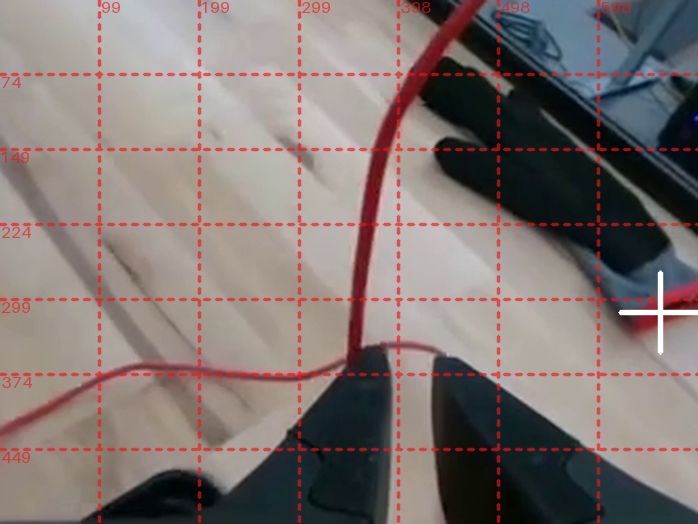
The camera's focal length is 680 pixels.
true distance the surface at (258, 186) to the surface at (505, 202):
14.2 cm
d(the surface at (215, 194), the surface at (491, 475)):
24.7 cm
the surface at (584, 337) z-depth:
32.8 cm
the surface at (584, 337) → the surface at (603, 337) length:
1.2 cm
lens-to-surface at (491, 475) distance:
7.5 cm
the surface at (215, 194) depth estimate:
30.3 cm
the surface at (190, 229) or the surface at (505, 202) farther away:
the surface at (505, 202)
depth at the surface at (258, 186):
31.7 cm
